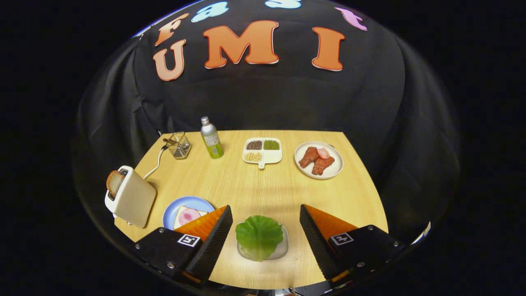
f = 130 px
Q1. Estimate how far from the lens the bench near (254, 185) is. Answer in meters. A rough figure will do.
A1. 0.44

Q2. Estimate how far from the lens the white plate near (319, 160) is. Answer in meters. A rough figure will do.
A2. 0.48

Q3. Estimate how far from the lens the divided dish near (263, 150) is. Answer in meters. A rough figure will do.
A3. 0.57

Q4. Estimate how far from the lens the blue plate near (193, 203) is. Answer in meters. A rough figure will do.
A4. 0.36

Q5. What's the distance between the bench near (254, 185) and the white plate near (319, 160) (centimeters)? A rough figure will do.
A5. 26

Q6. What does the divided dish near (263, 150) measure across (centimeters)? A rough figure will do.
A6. 16

